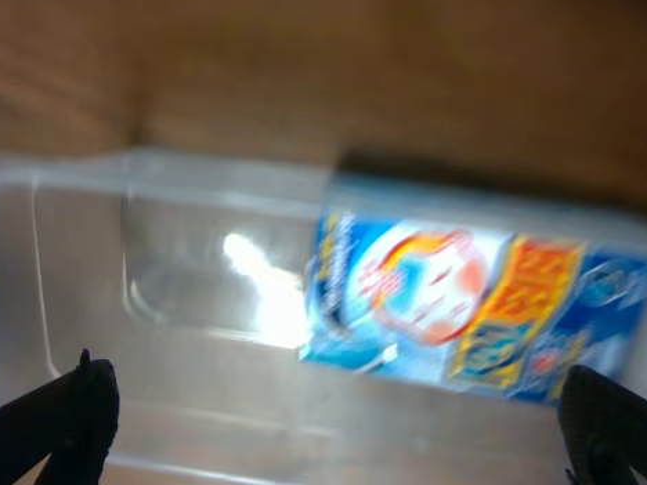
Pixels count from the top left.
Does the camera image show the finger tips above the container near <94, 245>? no
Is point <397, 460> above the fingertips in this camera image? no
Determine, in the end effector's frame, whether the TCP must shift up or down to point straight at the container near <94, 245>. down
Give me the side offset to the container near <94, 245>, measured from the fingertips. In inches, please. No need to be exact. left 6
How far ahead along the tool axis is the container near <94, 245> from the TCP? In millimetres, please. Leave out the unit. 176
